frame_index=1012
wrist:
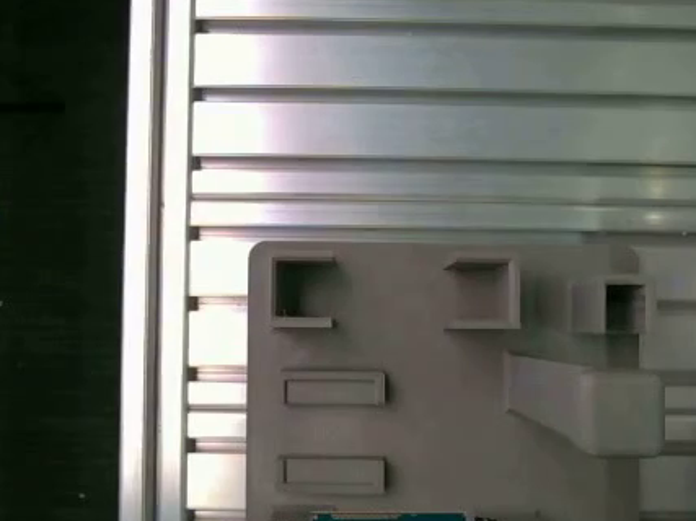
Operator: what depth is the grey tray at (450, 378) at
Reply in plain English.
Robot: Roughly 35.2 centimeters from the viewpoint.
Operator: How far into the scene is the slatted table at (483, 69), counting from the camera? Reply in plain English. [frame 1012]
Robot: 37.6 centimeters.
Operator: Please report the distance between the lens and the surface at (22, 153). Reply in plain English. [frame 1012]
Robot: Maybe 123.5 centimeters.
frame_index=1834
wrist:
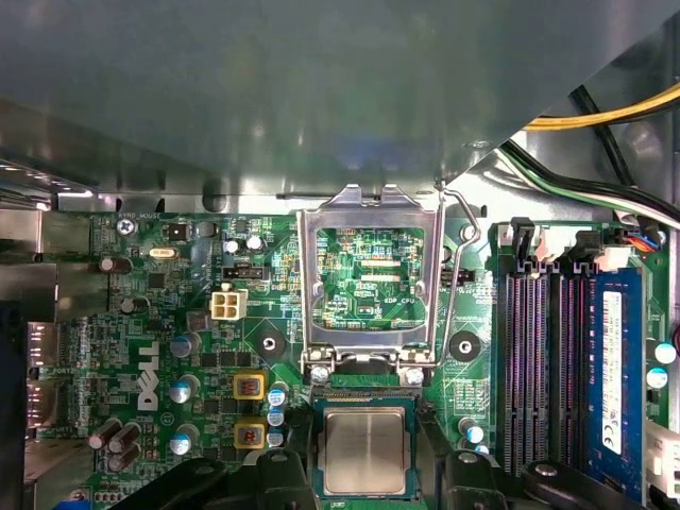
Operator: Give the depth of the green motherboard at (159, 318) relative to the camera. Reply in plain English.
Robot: 16.1 centimeters, roughly.
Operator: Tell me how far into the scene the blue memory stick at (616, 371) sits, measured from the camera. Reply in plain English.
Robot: It's about 13.9 centimeters away.
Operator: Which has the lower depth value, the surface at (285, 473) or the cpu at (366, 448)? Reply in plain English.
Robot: The surface at (285, 473) is the nearer one.
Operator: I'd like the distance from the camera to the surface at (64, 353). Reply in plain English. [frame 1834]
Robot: About 16.0 centimeters.
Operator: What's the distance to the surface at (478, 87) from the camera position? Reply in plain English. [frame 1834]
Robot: Estimated at 6.6 centimeters.
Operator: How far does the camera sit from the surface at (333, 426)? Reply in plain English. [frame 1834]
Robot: Approximately 15.2 centimeters.
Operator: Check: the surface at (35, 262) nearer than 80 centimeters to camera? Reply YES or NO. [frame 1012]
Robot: NO.
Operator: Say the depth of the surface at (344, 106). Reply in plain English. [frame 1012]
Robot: Close to 37.4 centimeters.
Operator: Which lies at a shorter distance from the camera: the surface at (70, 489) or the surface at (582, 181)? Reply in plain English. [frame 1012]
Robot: That would be the surface at (582, 181).
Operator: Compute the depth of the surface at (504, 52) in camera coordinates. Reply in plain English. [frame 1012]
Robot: Roughly 37.7 centimeters from the viewpoint.
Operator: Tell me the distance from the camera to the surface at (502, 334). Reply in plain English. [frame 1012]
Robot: Maybe 35.5 centimeters.
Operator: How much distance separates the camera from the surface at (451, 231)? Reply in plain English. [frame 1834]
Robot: Somewhere near 16.3 centimeters.
